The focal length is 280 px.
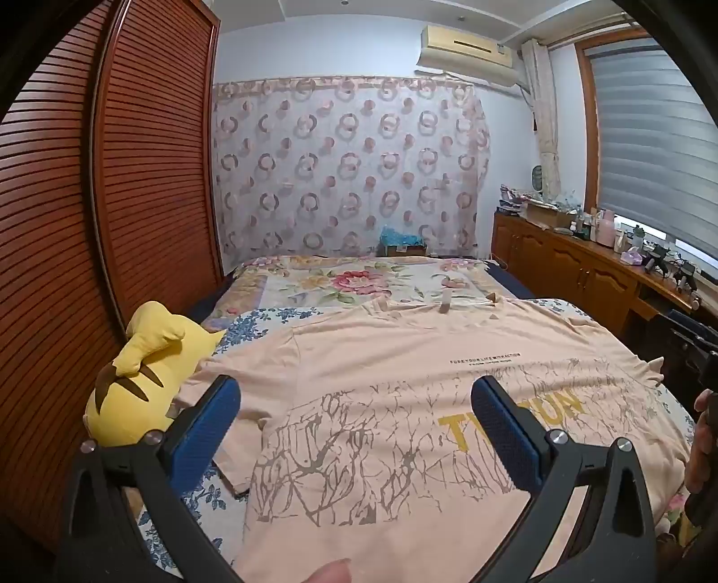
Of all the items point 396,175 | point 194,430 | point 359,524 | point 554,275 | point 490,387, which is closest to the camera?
point 194,430

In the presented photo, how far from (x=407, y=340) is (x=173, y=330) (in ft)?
1.490

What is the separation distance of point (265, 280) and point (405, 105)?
1711mm

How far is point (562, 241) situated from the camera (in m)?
1.356

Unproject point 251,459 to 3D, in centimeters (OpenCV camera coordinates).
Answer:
(-9.0, 13.9, 19.5)

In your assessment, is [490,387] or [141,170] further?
[141,170]

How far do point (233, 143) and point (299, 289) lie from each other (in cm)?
147.6

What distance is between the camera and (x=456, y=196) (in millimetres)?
2041

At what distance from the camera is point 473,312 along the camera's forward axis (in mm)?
434

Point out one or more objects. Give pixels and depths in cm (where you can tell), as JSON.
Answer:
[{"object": "slatted wooden wardrobe", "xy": [67, 247]}, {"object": "peach T-shirt", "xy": [382, 368], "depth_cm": 31.7}, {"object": "yellow plush toy", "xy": [135, 386], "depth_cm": 35.7}, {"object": "floral bedspread", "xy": [359, 283], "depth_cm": 127.1}]

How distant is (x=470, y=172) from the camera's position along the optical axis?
6.392 feet

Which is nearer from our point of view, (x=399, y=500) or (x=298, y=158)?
(x=399, y=500)

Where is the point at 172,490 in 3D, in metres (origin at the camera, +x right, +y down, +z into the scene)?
(-0.041, 0.043, 0.040)

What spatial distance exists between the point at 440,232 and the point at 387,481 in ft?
7.261

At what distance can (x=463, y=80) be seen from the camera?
1.621 m

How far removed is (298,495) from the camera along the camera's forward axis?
0.537ft

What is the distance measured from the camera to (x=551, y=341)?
34.6cm

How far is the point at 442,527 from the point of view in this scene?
0.137 meters
